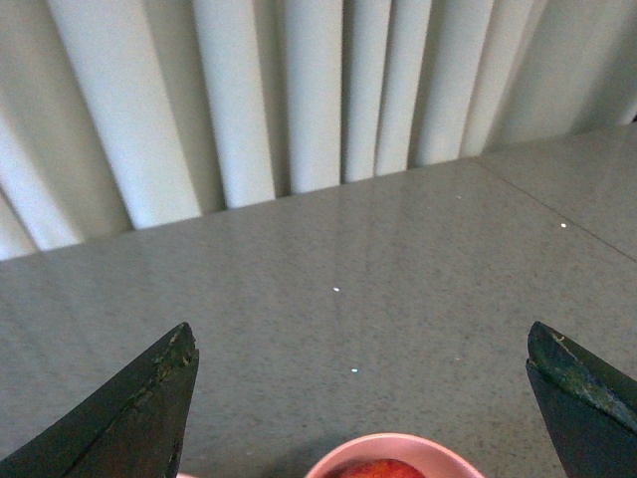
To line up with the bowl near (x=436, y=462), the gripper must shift right.
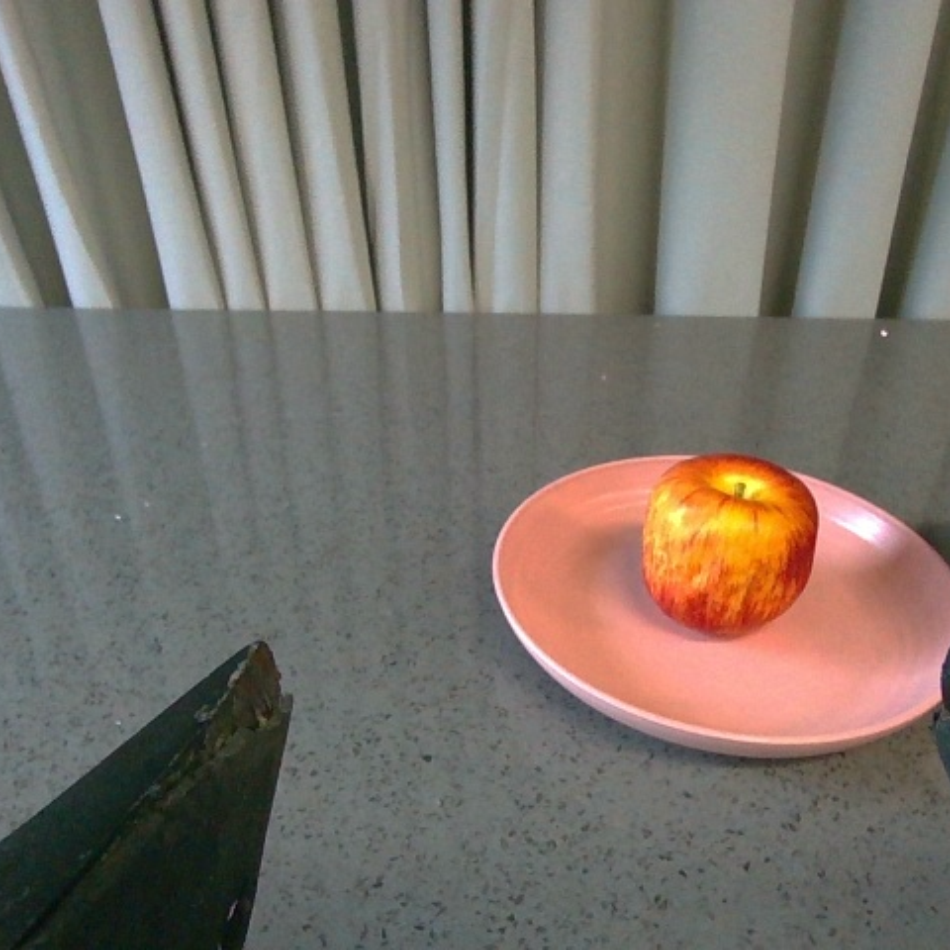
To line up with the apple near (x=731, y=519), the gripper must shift right.
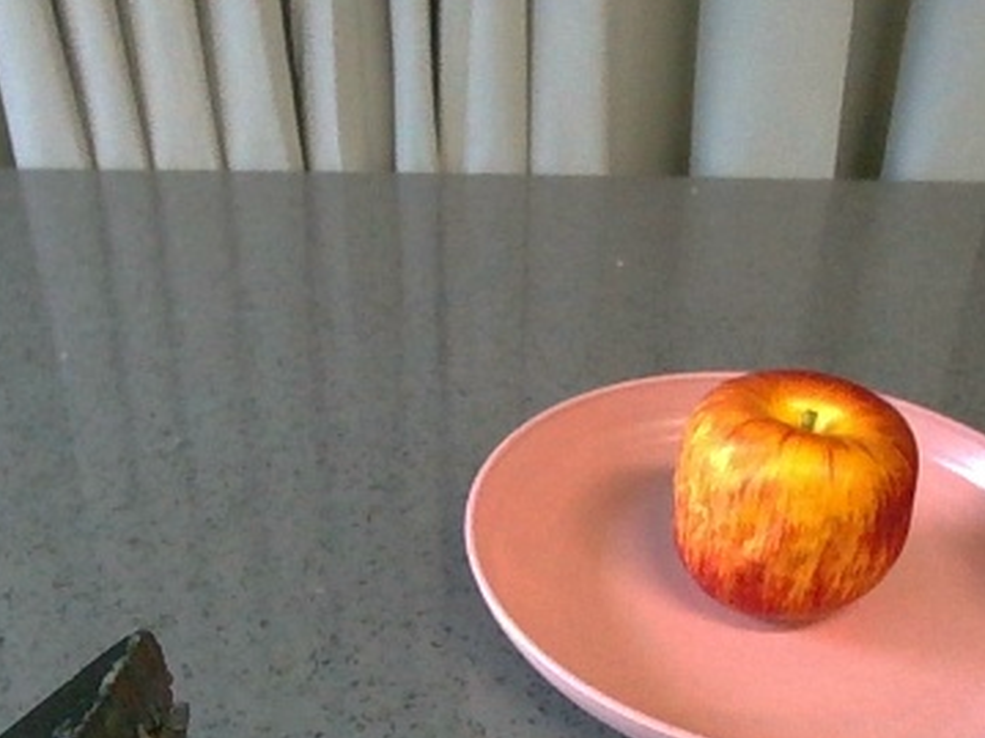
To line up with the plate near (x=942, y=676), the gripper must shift right.
